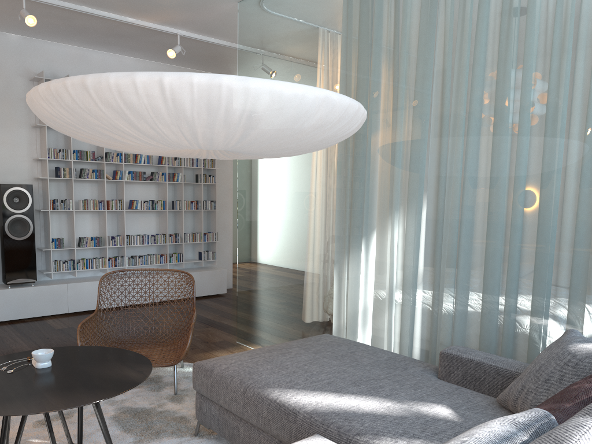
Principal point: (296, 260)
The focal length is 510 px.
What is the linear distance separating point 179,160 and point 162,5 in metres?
2.12

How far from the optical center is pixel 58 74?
5.31 metres

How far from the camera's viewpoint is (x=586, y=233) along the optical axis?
7.29ft

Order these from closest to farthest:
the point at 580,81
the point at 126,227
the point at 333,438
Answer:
the point at 333,438 < the point at 580,81 < the point at 126,227

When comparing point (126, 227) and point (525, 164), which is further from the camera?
point (126, 227)

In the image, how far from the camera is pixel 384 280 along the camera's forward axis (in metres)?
3.11

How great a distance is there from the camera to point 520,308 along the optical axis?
2.47 meters

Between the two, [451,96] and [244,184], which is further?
[244,184]

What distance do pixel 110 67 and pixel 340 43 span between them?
342 cm

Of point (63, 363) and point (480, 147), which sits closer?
point (63, 363)

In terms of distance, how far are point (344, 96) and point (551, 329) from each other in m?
1.44

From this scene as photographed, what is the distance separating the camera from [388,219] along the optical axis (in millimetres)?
3056

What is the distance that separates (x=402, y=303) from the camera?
3.01m

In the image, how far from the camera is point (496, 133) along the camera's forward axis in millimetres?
2505

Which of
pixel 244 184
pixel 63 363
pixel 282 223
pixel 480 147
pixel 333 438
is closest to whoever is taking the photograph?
pixel 333 438

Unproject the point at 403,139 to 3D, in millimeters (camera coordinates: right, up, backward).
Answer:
(618, 693, -2930)

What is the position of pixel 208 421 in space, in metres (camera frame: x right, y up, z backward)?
(-0.44, -0.80, -2.54)

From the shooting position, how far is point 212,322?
16.7 feet

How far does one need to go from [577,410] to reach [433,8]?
227 cm

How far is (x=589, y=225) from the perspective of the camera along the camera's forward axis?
7.25ft

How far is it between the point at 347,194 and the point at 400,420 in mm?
1735

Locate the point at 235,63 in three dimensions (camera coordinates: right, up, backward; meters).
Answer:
(-0.71, 2.30, -5.98)

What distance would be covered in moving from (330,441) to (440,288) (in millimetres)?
1312
